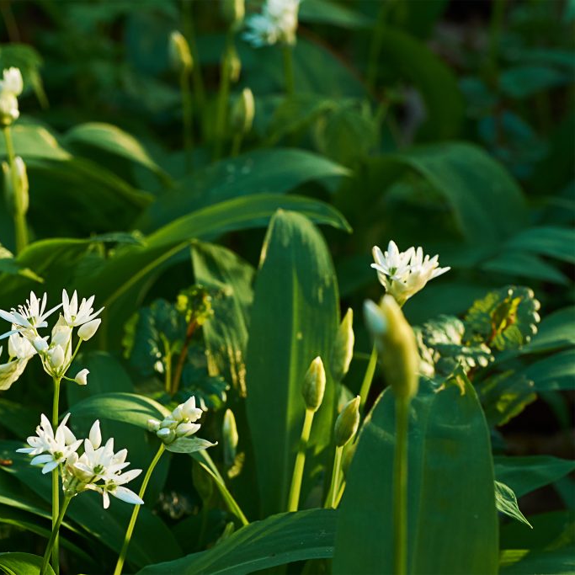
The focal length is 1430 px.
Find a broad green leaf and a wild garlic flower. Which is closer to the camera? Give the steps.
Broad green leaf: at (287, 351), depth ≈ 68.0 cm
Wild garlic flower: at (404, 270), depth ≈ 56.5 cm
Comparison: 56.5 < 68.0
Closer: wild garlic flower
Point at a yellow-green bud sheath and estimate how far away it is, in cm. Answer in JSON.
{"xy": [395, 346], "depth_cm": 44.8}
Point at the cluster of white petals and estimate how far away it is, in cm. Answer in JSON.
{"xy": [84, 463], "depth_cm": 51.9}
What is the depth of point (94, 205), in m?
0.895
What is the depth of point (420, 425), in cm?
55.5
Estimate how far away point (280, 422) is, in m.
0.670
